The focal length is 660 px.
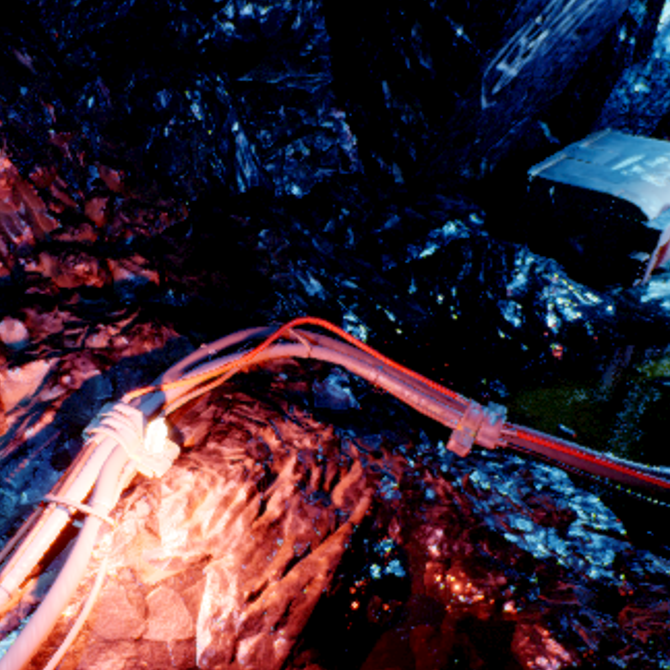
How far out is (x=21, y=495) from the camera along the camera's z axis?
247 centimetres

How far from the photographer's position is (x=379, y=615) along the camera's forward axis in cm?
265

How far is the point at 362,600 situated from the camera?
8.80 feet

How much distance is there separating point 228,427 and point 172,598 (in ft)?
2.80

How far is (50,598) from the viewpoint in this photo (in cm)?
197

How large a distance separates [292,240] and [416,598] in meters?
2.51

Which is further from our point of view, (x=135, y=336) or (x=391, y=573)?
(x=135, y=336)

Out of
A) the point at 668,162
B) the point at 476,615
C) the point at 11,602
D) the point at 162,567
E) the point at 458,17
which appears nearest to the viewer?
the point at 11,602

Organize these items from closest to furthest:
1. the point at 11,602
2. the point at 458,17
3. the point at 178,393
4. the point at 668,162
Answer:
the point at 11,602, the point at 178,393, the point at 458,17, the point at 668,162

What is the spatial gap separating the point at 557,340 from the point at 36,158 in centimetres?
365

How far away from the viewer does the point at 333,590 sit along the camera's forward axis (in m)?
2.57

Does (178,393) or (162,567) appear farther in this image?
(178,393)

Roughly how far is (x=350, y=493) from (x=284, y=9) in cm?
326

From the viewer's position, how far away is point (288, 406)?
3171 millimetres

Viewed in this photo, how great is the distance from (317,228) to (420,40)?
1.57 m

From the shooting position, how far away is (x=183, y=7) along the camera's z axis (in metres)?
4.06

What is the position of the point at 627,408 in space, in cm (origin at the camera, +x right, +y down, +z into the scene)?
(170, 48, 438)

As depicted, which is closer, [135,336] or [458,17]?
[135,336]

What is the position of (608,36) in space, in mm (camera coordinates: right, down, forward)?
(2226, -2489, 6618)

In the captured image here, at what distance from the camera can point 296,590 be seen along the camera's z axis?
250cm

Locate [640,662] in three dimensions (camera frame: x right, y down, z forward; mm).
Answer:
(1112, 1239, 2610)

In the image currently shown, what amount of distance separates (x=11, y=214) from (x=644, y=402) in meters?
3.87

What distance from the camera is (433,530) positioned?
3034 mm
